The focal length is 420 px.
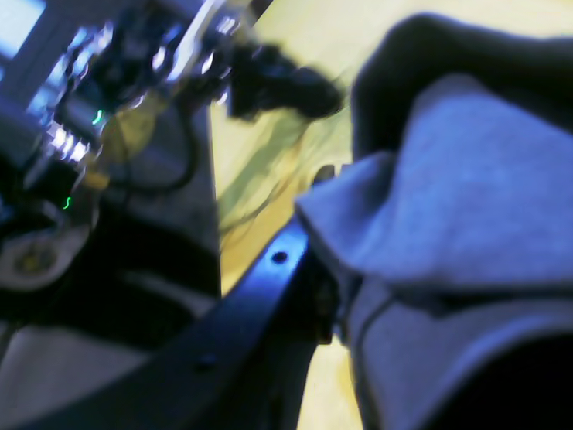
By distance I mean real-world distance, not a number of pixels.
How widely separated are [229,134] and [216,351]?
56.3cm

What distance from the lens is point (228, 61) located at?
372 millimetres

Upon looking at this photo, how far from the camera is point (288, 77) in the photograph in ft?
1.23

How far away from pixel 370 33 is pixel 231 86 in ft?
0.54

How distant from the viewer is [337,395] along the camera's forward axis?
25.0 centimetres

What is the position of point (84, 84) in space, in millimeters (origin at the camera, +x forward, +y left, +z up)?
(406, 171, 113)

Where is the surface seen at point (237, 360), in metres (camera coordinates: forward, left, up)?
(0.063, 0.007, -0.021)

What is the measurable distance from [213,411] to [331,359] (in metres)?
0.23

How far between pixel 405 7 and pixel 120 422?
0.44m

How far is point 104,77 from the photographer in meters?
0.40

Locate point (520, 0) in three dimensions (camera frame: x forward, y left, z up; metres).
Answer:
(0.284, -0.170, 0.157)

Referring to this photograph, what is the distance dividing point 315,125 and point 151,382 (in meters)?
0.39

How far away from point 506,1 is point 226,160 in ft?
1.22

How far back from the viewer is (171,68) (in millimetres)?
379

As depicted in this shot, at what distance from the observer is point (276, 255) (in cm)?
8.9

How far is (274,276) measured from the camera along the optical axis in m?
0.08

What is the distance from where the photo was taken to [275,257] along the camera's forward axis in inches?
3.48

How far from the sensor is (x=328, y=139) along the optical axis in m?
0.40
